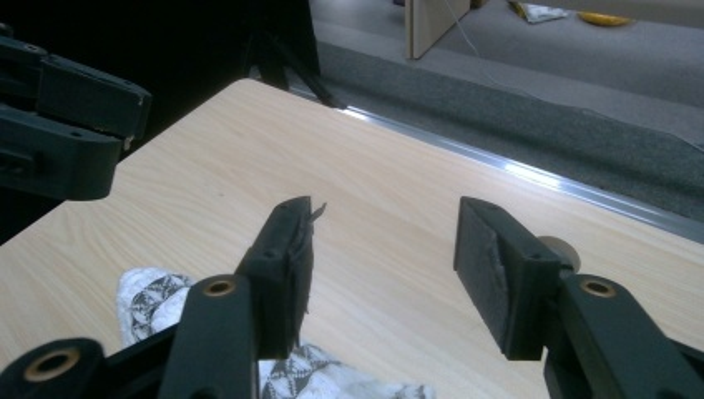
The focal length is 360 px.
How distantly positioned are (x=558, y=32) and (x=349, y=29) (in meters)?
1.048

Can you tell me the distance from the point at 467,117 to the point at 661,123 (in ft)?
2.141

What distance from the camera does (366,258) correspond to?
0.370 metres

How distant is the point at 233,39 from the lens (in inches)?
53.66

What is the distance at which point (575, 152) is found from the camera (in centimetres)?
122.7

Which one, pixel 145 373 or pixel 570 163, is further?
pixel 570 163

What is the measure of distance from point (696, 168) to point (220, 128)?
139.7 centimetres

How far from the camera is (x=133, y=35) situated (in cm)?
106.1

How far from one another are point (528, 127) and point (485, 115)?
0.163 meters

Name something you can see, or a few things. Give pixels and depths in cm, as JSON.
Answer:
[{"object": "cloth", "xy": [156, 300], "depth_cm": 14.7}]

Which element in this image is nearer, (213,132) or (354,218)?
(354,218)

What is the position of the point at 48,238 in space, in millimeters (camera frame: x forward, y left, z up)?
(443, 374, -49)

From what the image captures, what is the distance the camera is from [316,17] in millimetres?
2138

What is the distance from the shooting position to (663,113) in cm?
128.1

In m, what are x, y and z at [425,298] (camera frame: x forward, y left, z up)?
(0.335, -0.069, -0.092)

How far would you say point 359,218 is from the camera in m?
0.402

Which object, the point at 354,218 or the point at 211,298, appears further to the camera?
the point at 354,218

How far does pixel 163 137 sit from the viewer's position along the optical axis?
54.6 cm
